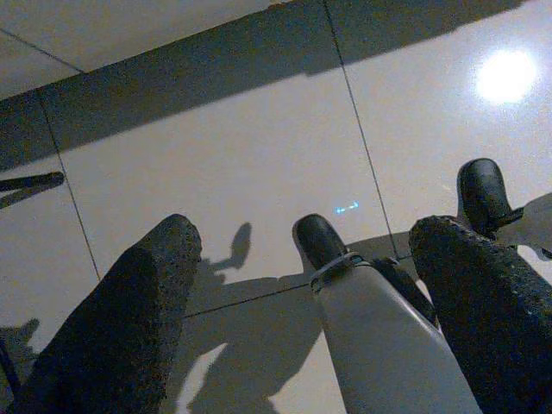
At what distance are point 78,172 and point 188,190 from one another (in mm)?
225

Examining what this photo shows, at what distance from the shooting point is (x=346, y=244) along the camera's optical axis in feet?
2.097

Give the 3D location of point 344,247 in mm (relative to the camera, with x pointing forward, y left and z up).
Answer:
(622, -121, -68)

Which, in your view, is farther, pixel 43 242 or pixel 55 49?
pixel 43 242

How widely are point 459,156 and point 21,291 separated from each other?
2.881ft

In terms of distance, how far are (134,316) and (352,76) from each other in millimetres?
626

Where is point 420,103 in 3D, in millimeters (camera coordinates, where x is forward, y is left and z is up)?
(607, -252, 184)

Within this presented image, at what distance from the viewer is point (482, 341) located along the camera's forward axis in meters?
0.073

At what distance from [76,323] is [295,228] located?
0.584m

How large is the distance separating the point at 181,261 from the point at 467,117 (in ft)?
2.130

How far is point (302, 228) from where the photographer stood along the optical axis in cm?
63.0

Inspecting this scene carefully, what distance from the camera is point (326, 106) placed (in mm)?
622

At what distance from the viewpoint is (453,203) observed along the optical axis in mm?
618

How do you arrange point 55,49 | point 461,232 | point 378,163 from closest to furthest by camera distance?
point 461,232, point 55,49, point 378,163

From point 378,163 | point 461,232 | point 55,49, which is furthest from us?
point 378,163

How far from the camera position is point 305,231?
24.54 inches

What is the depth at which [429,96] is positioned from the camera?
1.986ft

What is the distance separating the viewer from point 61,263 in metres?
0.689

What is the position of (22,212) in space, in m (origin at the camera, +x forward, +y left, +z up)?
(0.699, 0.504, -0.006)

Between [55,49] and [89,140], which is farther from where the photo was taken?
[89,140]

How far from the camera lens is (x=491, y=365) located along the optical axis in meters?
0.070

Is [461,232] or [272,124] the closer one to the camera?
[461,232]

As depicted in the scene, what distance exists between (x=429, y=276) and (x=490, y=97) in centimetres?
63.5
